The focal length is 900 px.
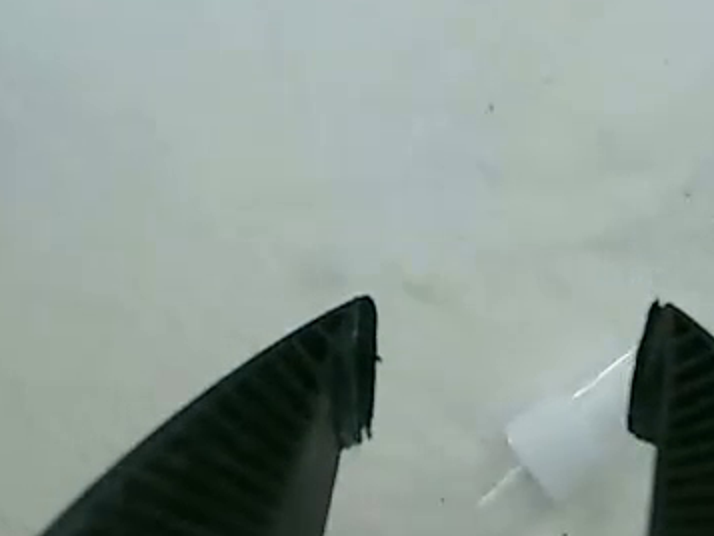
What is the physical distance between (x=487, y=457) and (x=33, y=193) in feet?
0.687

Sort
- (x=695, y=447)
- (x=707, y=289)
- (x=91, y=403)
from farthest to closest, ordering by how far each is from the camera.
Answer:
(x=91, y=403), (x=707, y=289), (x=695, y=447)

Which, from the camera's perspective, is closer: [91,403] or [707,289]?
[707,289]

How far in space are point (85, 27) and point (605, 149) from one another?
224 millimetres

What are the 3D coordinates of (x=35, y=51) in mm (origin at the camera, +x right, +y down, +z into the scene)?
(-132, -89, 378)

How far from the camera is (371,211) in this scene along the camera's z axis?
11.41 inches

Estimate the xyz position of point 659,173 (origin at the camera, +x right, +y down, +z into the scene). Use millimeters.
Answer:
(84, -26, 244)

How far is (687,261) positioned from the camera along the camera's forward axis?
0.237 meters

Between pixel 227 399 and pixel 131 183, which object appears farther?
pixel 131 183

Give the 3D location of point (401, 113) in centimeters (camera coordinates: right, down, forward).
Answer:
(1.4, -5.1, 29.1)

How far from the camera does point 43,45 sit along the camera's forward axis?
0.377 meters

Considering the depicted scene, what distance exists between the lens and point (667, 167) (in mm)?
244

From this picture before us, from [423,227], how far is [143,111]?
0.129 meters

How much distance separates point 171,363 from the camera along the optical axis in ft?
1.023

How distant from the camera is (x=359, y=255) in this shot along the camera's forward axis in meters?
0.289

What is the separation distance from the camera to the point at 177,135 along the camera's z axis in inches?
13.21

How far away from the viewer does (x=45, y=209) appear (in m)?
0.355

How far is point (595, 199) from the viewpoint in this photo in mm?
252

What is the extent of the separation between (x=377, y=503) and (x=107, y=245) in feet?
0.464

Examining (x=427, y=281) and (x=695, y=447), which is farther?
(x=427, y=281)

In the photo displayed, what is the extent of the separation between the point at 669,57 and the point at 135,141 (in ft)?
0.644

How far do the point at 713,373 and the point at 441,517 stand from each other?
0.521 ft

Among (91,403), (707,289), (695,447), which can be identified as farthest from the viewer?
(91,403)
